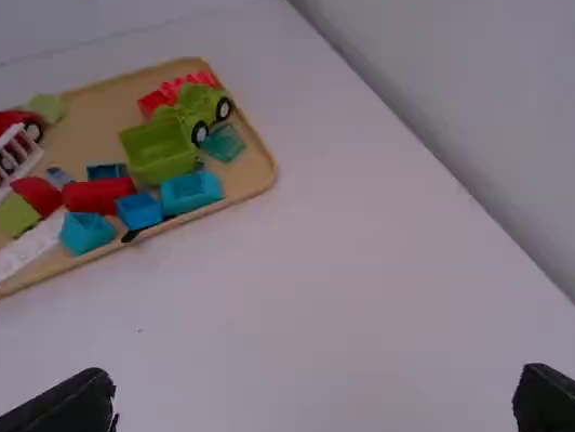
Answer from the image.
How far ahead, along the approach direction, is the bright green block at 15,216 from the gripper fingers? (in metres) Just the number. 0.297
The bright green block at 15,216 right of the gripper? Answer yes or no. No.
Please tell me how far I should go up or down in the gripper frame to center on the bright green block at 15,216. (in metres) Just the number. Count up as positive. -0.086
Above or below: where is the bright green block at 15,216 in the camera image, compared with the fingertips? Above.
